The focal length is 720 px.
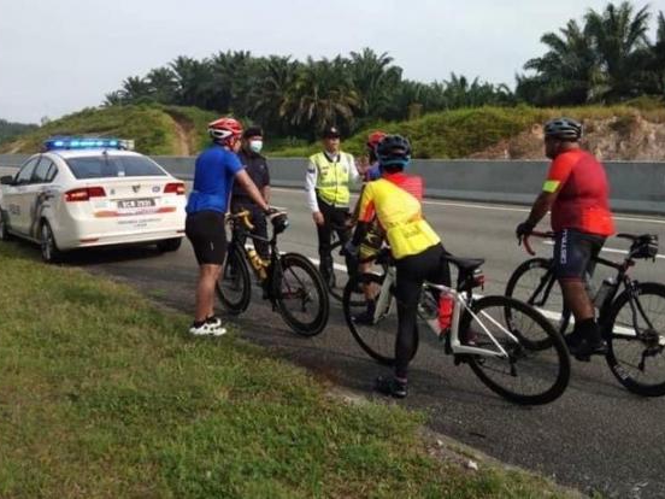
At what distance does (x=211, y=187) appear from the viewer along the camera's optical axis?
19.0ft

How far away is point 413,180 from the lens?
5.09m

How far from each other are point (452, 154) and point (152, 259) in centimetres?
2505

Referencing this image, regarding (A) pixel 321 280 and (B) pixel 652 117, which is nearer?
(A) pixel 321 280

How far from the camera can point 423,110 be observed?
167 ft

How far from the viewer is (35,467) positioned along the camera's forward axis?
11.3ft

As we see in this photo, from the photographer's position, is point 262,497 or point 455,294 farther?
point 455,294

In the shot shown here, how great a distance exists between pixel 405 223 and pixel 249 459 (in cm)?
184

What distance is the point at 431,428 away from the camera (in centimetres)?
418

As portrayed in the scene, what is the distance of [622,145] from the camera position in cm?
3097

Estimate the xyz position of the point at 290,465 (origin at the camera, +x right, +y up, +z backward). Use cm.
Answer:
(-20, -105, -349)

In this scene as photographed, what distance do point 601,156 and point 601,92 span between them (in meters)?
16.5

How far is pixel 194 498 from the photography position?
10.5ft

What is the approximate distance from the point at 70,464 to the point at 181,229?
6569mm

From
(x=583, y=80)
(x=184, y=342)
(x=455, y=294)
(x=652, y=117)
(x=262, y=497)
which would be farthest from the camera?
(x=583, y=80)

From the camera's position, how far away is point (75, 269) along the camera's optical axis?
896cm

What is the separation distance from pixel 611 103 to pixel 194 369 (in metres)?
45.4

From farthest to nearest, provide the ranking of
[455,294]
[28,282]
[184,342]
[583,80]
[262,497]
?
1. [583,80]
2. [28,282]
3. [184,342]
4. [455,294]
5. [262,497]

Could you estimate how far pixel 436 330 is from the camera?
16.3 feet

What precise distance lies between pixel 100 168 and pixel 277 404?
6.41 metres

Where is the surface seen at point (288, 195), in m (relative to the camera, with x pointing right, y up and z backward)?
(-1.29, 1.57, -20.94)

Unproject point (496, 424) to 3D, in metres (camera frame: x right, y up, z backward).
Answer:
(0.97, -1.04, -4.25)

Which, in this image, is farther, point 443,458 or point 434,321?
point 434,321
